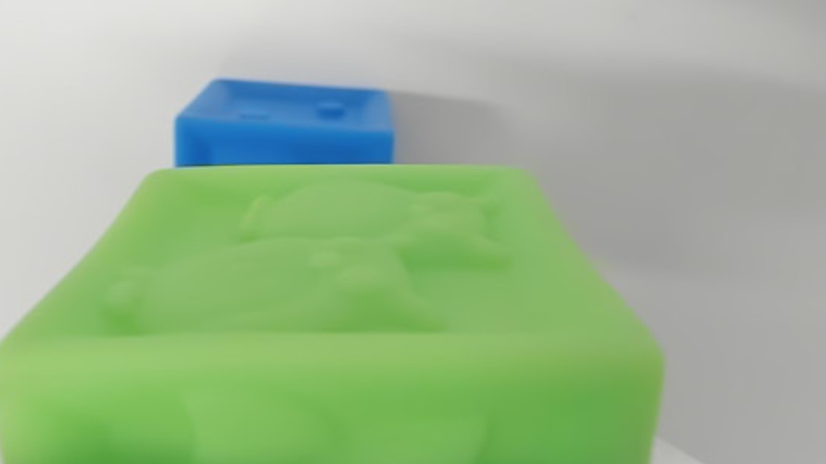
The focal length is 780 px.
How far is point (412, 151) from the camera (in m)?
0.245
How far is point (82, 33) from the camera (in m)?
0.236
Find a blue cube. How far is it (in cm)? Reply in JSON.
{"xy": [240, 123], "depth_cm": 19.2}
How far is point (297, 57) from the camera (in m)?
0.237
